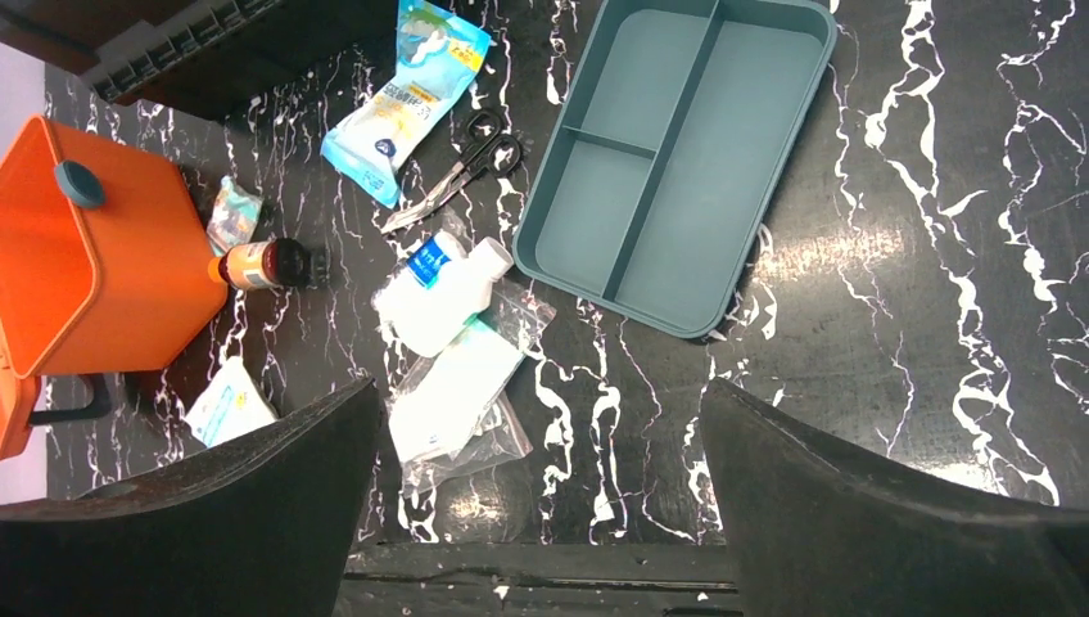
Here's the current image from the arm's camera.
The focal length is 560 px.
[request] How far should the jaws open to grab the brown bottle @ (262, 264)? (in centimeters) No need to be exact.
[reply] 4 cm.
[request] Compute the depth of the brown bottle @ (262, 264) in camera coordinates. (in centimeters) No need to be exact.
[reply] 49 cm.
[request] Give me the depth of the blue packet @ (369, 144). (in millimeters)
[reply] 471 mm.
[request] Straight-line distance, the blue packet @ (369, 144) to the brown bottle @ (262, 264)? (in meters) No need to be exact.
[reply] 0.14 m.
